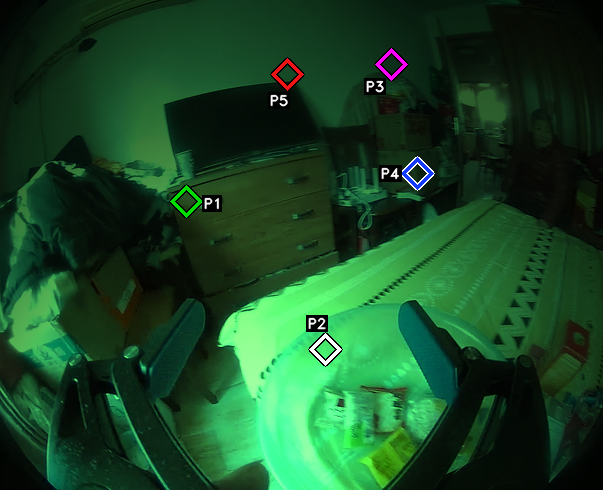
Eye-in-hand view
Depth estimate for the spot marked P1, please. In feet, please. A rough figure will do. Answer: 3 feet
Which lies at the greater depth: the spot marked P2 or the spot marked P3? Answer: the spot marked P3
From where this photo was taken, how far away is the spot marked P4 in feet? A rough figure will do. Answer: 4 feet
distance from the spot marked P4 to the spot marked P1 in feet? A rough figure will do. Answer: 4 feet
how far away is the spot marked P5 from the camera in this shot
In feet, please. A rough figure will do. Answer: 4 feet
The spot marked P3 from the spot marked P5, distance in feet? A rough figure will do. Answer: 3 feet
